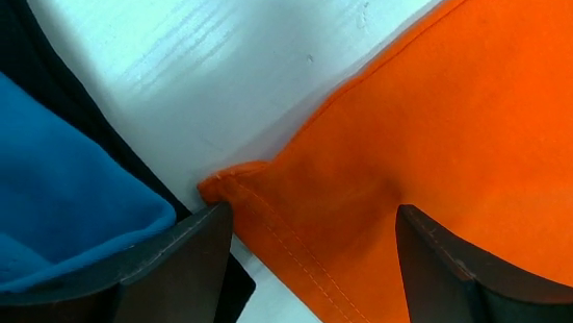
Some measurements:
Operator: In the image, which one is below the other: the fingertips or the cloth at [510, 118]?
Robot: In the image, the fingertips are below the cloth at [510, 118].
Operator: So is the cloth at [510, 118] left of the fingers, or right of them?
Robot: My answer: right.
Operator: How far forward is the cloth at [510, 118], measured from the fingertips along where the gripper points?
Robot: Looks like 1.2 inches.
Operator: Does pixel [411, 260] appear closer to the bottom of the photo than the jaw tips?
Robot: Yes.
